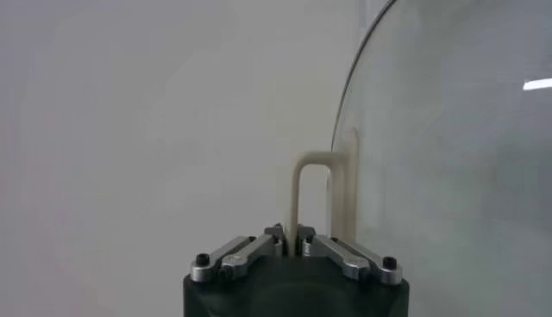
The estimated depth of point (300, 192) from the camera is 558 millimeters.
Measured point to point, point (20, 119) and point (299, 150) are 544 millimeters apart.
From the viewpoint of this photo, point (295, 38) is 535 millimeters away.
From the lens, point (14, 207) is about 559 millimeters away.
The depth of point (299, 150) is 551 millimeters.
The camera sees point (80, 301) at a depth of 575 millimeters.
